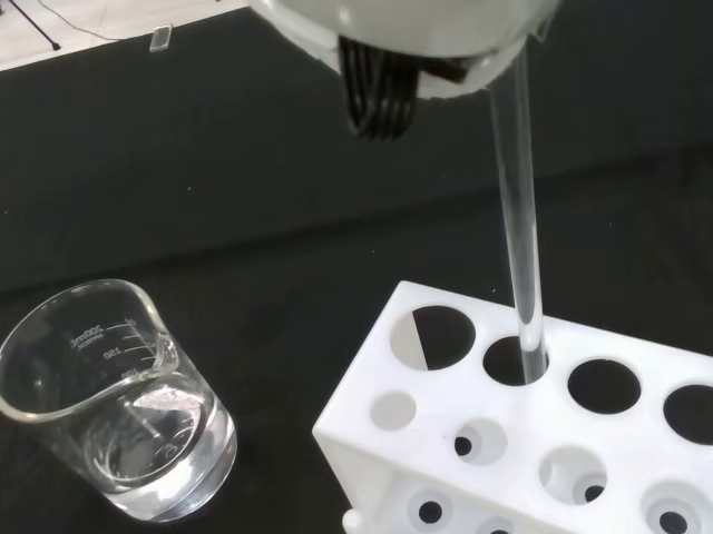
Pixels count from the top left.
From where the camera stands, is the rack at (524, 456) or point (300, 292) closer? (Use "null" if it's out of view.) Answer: rack at (524, 456)
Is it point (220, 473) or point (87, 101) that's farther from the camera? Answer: point (87, 101)
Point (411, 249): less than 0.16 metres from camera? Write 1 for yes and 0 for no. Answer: 0
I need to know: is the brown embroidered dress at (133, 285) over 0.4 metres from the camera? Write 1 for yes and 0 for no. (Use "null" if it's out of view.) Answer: null
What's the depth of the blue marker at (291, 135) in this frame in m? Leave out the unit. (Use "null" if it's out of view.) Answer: null
